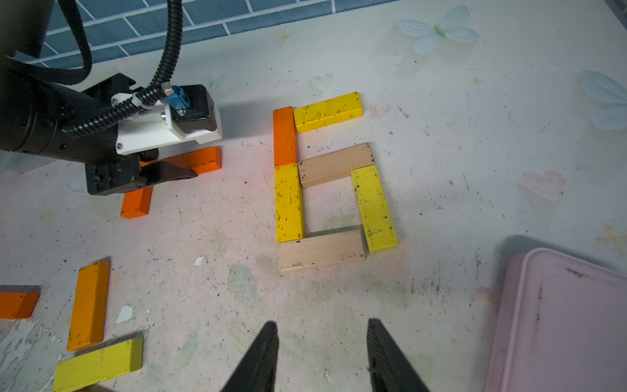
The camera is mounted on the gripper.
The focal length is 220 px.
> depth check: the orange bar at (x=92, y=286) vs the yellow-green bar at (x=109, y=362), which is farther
The orange bar
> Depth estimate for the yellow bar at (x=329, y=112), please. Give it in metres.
0.294 metres
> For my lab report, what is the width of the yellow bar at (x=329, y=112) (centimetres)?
3.2 centimetres
